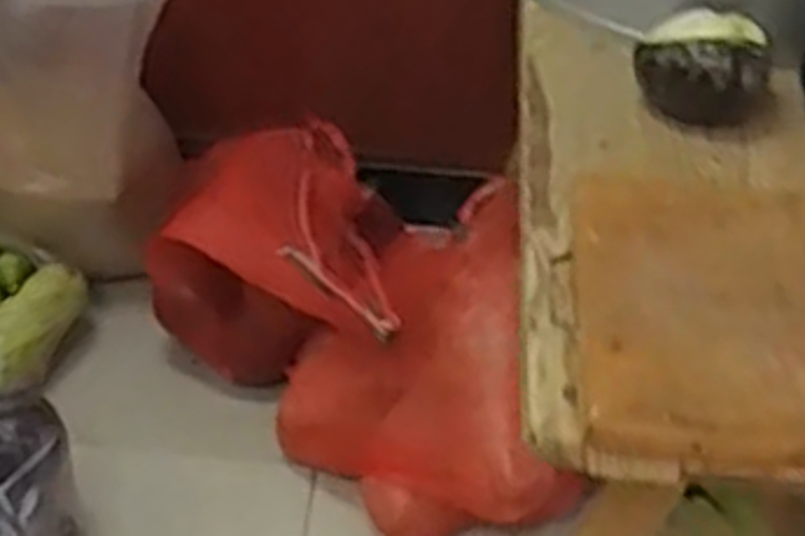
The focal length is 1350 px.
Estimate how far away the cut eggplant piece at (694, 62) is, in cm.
132.0
